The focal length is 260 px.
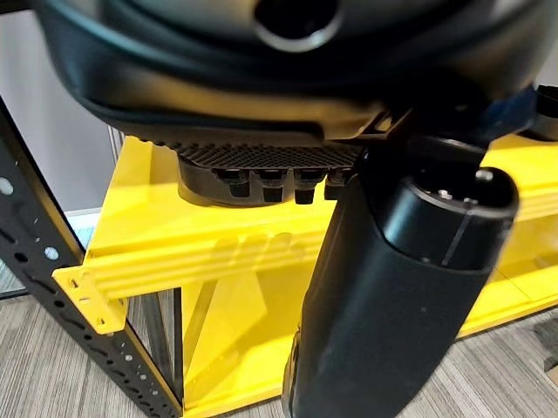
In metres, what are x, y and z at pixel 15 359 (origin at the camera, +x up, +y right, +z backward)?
(-0.352, -0.705, -0.664)

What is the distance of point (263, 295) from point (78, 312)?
0.403 meters

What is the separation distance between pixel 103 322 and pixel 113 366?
0.119 metres

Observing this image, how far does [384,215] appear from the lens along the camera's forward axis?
0.206 feet

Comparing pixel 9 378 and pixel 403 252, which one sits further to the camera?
pixel 9 378

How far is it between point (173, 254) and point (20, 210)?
12.1 cm

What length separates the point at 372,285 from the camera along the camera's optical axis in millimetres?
67

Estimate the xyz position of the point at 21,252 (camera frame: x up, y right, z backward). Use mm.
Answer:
(-27, -230, -225)

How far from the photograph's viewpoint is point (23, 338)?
0.702 metres

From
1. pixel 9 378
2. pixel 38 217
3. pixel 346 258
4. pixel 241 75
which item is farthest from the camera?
pixel 9 378

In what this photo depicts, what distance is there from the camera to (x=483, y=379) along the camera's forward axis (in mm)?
680

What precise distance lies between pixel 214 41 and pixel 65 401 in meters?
0.879

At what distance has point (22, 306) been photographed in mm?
763

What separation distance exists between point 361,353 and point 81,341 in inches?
13.33

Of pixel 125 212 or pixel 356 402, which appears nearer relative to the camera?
pixel 356 402

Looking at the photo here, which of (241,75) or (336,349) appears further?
(336,349)

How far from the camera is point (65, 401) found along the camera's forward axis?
0.608 m

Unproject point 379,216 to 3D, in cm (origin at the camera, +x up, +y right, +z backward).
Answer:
(0.1, 2.2, -6.4)

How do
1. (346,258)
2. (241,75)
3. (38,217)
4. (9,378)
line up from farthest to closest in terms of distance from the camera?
(9,378) > (38,217) > (346,258) > (241,75)

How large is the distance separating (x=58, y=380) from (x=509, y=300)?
3.686 feet

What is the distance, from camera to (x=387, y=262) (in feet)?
0.208

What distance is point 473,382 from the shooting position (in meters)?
0.673

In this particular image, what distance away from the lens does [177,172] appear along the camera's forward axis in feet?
0.950
